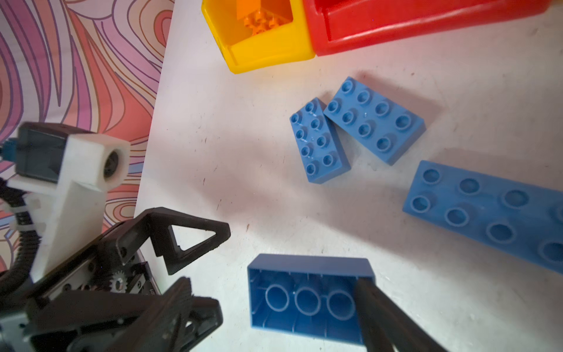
If the robot grabbed the studs-up blue brick near (x=505, y=213) when it meant to grab the blue lego near (x=384, y=126), did it err to the right or left?

right

Which of the blue lego near (x=384, y=126) or the studs-up blue brick near (x=505, y=213) sits with a smaller gap to the image's upper border?

the blue lego

If the blue lego near (x=384, y=126) is nudged a bit to the left in the camera view, does the horizontal gap between it and the studs-up blue brick near (x=505, y=213) shrink?

no

